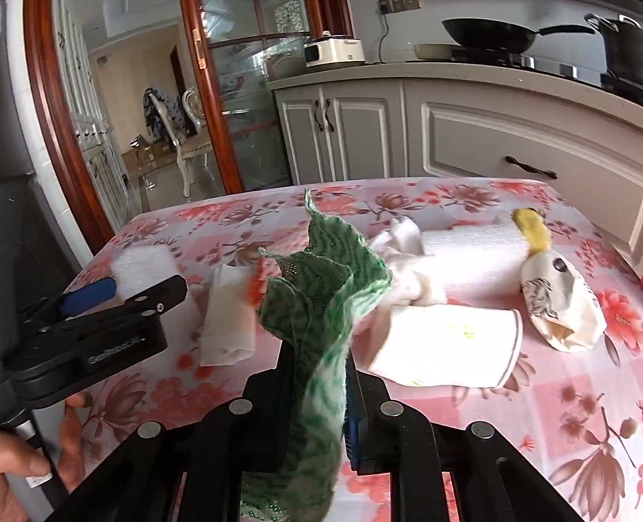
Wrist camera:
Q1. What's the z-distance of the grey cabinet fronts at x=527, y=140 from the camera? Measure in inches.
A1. 18.7 inches.

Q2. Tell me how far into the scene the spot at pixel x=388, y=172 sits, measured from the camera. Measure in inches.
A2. 35.6 inches.

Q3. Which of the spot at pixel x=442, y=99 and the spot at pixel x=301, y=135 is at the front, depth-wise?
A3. The spot at pixel x=442, y=99.

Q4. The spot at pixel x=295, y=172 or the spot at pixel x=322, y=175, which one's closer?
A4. The spot at pixel x=322, y=175.

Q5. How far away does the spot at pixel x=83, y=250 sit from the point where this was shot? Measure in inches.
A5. 39.9 inches.

